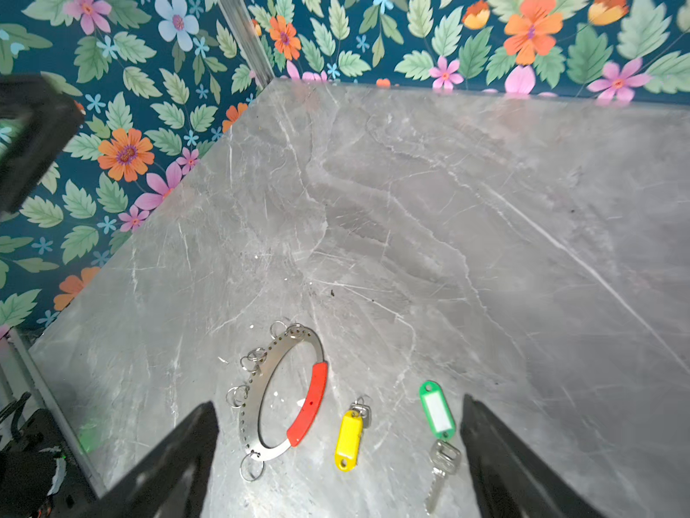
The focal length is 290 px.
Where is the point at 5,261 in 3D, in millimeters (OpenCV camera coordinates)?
(-583, 3, 486)

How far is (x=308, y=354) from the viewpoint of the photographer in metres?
0.346

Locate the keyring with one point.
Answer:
[249, 419]

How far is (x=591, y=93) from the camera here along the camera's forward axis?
17.21 inches

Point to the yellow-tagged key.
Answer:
[348, 437]

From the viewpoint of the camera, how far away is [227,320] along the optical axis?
0.400 metres

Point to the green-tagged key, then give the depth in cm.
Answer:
(437, 417), 28.2 cm

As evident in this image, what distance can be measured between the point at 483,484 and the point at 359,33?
2.163 ft

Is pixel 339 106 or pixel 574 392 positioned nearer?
pixel 574 392

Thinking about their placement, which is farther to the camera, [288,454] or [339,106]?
[339,106]

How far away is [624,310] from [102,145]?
81.7 centimetres

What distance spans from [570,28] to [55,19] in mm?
775

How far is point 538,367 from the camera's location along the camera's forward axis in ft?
0.923

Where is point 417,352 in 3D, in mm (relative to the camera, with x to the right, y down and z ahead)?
(77, 92, 315)

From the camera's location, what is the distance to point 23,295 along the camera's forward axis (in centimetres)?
51.7

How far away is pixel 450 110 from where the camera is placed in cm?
48.6

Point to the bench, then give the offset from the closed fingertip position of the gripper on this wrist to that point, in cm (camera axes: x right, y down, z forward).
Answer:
(487, 225), offset (18.0, -8.8, 27.0)

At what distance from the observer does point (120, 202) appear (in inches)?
23.45

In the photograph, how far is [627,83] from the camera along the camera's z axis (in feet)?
1.336

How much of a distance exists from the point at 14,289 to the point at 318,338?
1.897 feet

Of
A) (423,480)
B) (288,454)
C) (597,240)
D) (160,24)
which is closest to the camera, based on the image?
(423,480)
